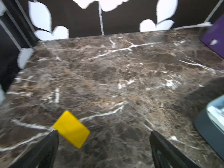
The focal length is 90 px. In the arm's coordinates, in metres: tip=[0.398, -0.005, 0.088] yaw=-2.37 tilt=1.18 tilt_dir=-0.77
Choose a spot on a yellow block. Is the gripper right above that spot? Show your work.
Yellow block: at (71, 130)
Going straight down, the gripper lands at: (104, 147)
Error right in the image ≈ -0.052 m
Error up in the image ≈ 0.018 m
Image right, in the arm's axes = (cos(yaw), sin(yaw)) = (cos(-2.37), sin(-2.37)) = (-0.717, -0.697)
Image up, in the arm's axes = (-sin(yaw), cos(yaw)) = (0.697, -0.717)
Move = error right × image right + error up × image up = -0.052 × (-0.717, -0.697) + 0.018 × (0.697, -0.717) = (0.050, 0.023) m
New position = tip + move = (0.398, -0.005) + (0.050, 0.023) = (0.448, 0.018) m
Distance to move = √(0.050² + 0.023²) = 0.055 m
Lined up (within 0.02 m)? 0.055 ≥ 0.02, so no
